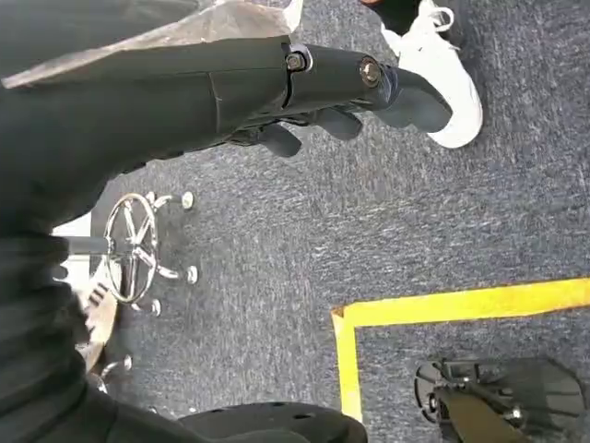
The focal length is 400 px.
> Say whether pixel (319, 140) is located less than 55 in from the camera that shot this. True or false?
true
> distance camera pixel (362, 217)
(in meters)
about 0.702 m
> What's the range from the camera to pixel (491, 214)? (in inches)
about 21.3 in
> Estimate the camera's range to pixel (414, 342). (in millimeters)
about 609 mm
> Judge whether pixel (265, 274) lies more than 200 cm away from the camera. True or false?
false
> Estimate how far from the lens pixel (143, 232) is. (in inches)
about 45.2 in
